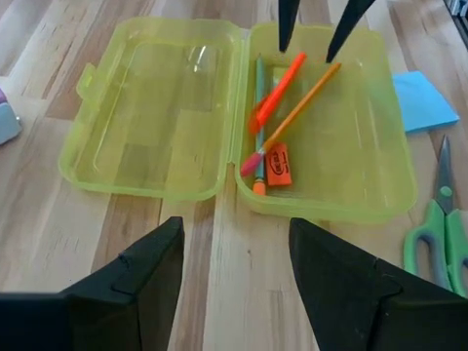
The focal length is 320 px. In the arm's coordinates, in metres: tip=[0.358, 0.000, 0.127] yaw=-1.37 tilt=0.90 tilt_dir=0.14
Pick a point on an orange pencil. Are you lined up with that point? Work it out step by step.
Orange pencil: pixel (301, 100)
Going straight down, the gripper lands at: (212, 305)
Offset right in the picture ≈ 0.087 m
Offset up in the picture ≈ 0.192 m
Picture right, in the arm's axes = (cos(yaw), sin(yaw)) = (cos(-1.37), sin(-1.37)) = (0.199, -0.980)
Picture up, in the arm's axes = (-sin(yaw), cos(yaw)) = (0.980, 0.199)
Move = offset right * picture right + offset up * picture up = 0.087 * (0.199, -0.980) + 0.192 * (0.980, 0.199) = (0.205, -0.047) m
Goal = tip + move = (0.358, 0.000) + (0.205, -0.047) = (0.563, -0.047) m
Length of the move = sqrt(0.205^2 + (-0.047)^2) = 0.210 m
Lined up (within 0.02 m)? 0.210 >= 0.02, so no
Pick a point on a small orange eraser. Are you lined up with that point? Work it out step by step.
Small orange eraser: pixel (279, 166)
Going straight down, the gripper lands at: (212, 305)
Offset right in the picture ≈ 0.057 m
Offset up in the picture ≈ 0.115 m
Picture right, in the arm's axes = (cos(yaw), sin(yaw)) = (cos(-1.37), sin(-1.37)) = (0.199, -0.980)
Picture up, in the arm's axes = (-sin(yaw), cos(yaw)) = (0.980, 0.199)
Move = offset right * picture right + offset up * picture up = 0.057 * (0.199, -0.980) + 0.115 * (0.980, 0.199) = (0.124, -0.033) m
Goal = tip + move = (0.358, 0.000) + (0.124, -0.033) = (0.482, -0.033) m
Length of the move = sqrt(0.124^2 + (-0.033)^2) = 0.128 m
Lined up (within 0.02 m)? 0.128 >= 0.02, so no
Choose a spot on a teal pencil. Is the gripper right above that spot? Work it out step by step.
Teal pencil: pixel (260, 138)
Going straight down, the gripper lands at: (212, 305)
Offset right in the picture ≈ 0.043 m
Offset up in the picture ≈ 0.145 m
Picture right, in the arm's axes = (cos(yaw), sin(yaw)) = (cos(-1.37), sin(-1.37)) = (0.199, -0.980)
Picture up, in the arm's axes = (-sin(yaw), cos(yaw)) = (0.980, 0.199)
Move = offset right * picture right + offset up * picture up = 0.043 * (0.199, -0.980) + 0.145 * (0.980, 0.199) = (0.151, -0.013) m
Goal = tip + move = (0.358, 0.000) + (0.151, -0.013) = (0.509, -0.013) m
Length of the move = sqrt(0.151^2 + (-0.013)^2) = 0.152 m
Lined up (within 0.02 m)? 0.152 >= 0.02, so no
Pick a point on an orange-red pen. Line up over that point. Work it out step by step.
Orange-red pen: pixel (279, 90)
Going straight down, the gripper lands at: (212, 305)
Offset right in the picture ≈ 0.065 m
Offset up in the picture ≈ 0.202 m
Picture right, in the arm's axes = (cos(yaw), sin(yaw)) = (cos(-1.37), sin(-1.37)) = (0.199, -0.980)
Picture up, in the arm's axes = (-sin(yaw), cos(yaw)) = (0.980, 0.199)
Move = offset right * picture right + offset up * picture up = 0.065 * (0.199, -0.980) + 0.202 * (0.980, 0.199) = (0.211, -0.024) m
Goal = tip + move = (0.358, 0.000) + (0.211, -0.024) = (0.569, -0.024) m
Length of the move = sqrt(0.211^2 + (-0.024)^2) = 0.212 m
Already lined up (within 0.02 m)? 0.212 >= 0.02, so no
